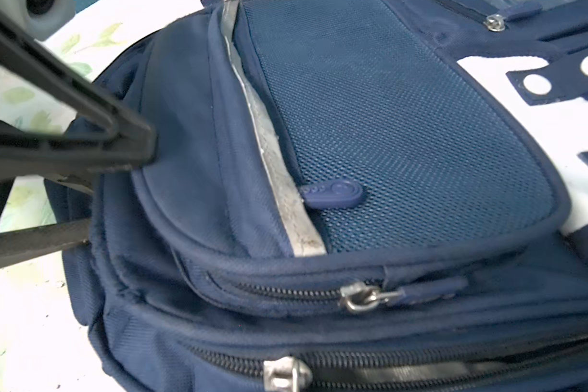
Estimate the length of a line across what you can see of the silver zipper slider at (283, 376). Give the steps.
True size ~ 1.3 cm
Edge pixels: (263, 366), (305, 388)
Apparent size = sqrt((305 - 263)**2 + (388 - 366)**2) = 47 px
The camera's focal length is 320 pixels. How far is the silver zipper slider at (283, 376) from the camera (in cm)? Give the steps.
Depth = focal length * true size / apparent size = 320 * 1.3 / 47 = 8.9 cm
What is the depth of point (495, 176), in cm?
12.0
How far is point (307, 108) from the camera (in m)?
0.147
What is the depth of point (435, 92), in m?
0.149
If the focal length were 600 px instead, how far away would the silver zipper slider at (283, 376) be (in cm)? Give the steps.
Depth = focal length * true size / apparent size = 600 * 1.3 / 47 = 16.6 cm
